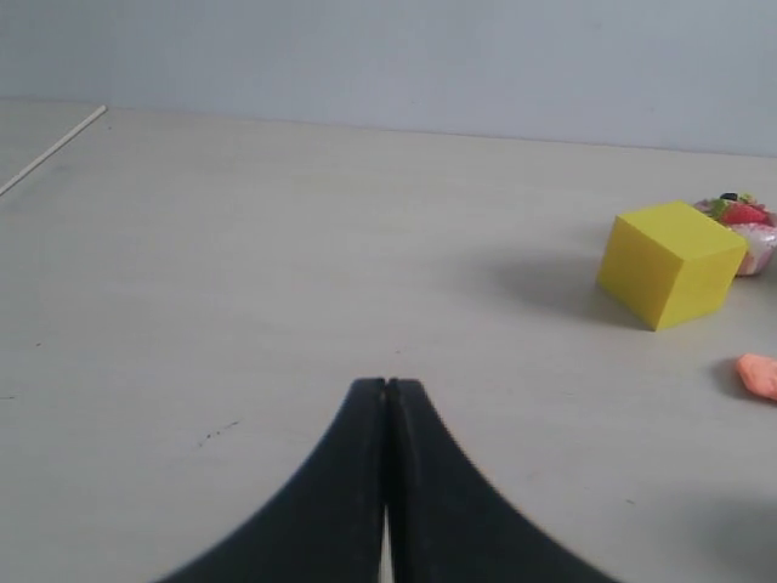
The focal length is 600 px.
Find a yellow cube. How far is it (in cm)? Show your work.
Position in the image: (670, 262)
Edge pixels: (609, 236), (725, 294)
Apparent span = √((725 − 609)² + (294 − 236)²) = 130 px
Physical span ≈ 8.7 cm
Distance from the camera = focal length × physical span ÷ apparent span = 600 × 8.7 ÷ 130 = 40.2 cm
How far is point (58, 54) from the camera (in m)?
0.64
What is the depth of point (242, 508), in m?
0.28
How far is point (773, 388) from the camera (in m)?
0.35
